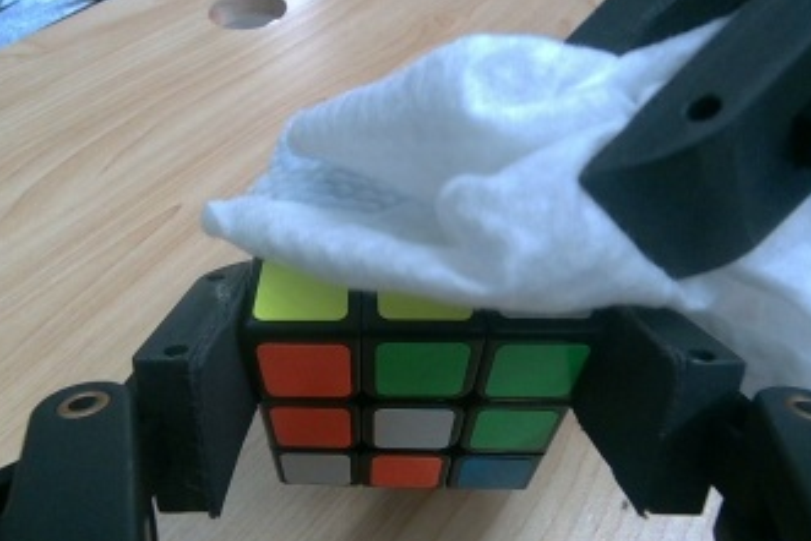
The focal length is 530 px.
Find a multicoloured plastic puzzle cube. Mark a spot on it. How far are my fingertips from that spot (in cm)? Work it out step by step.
Where the fingertips would meet: at (407, 320), depth ≈ 11.4 cm
Multicoloured plastic puzzle cube: at (415, 388), depth ≈ 7.9 cm
Ahead = object depth - fingertip depth = 7.9 - 11.4 = -3.5 cm
Right of the fingertips ≈ -0.2 cm
Down from the fingertips ≈ 0.8 cm
Total distance = √(ahead² + right² + down²) = √((-3.5)² + (-0.2)² + 0.8²) = 3.6 cm
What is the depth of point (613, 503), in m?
0.158
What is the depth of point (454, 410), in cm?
8.2
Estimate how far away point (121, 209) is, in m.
0.233
